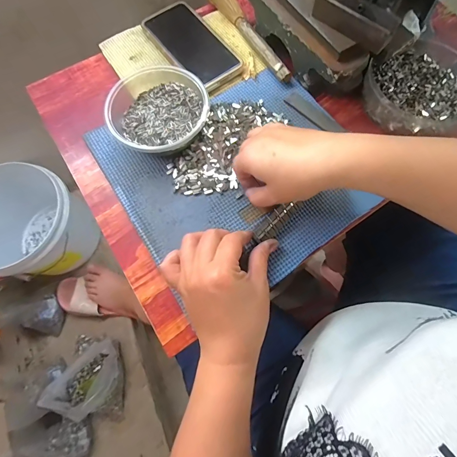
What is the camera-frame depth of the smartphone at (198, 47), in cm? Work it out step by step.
Opposite edges: (158, 12), (226, 82)
True size parallel to the image plane: about 13.4 cm
Size in the image = sqrt((226 - 158)^2 + (82 - 12)^2) = 98 px
Focal length: about 320 px
Distance from the camera = focal length * true size / size in the image = 320 * 13.4 / 98 = 43.8 cm
